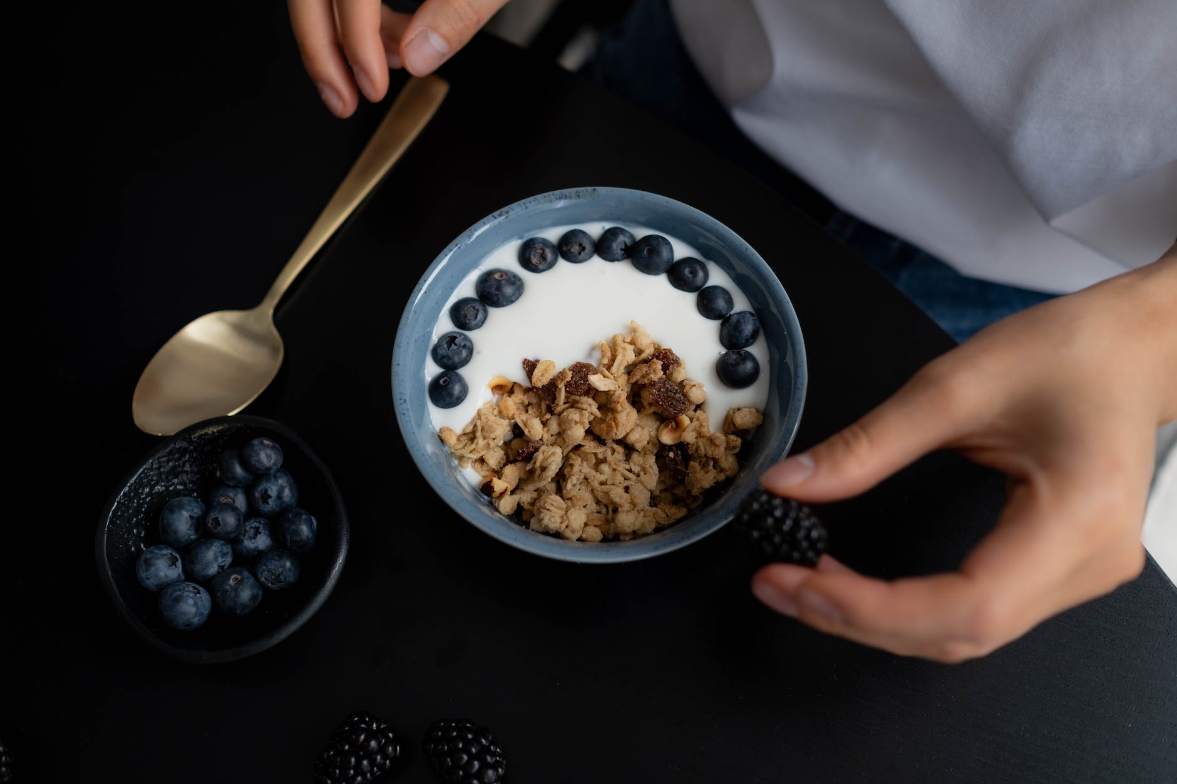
**How long is the blackberry located at [782, 529] in reality?
A. 1.6 centimetres B. 3.1 centimetres**
B.

**Is the blue ceramic bowl located at [597, 212] more than 9 centimetres wide, edge to edge?
A. No B. Yes**
B.

**Tell me the width of the blackberry located at [782, 529] in the real world.
A. 4.1 centimetres B. 2.1 centimetres**
B.

**Which of the blackberry located at [782, 529] or the gold spoon located at [251, 335] is the shorter distance from the camera?
A. the gold spoon B. the blackberry**
B.

**Figure out the length of the gold spoon located at [251, 335].
A. 5.8 centimetres B. 19.1 centimetres C. 10.5 centimetres**
B.

**What depth would a depth sensor at the camera report for the blue ceramic bowl located at [597, 212]?
A. 406.1 centimetres B. 41.1 centimetres C. 88.1 centimetres D. 189.2 centimetres**
B.

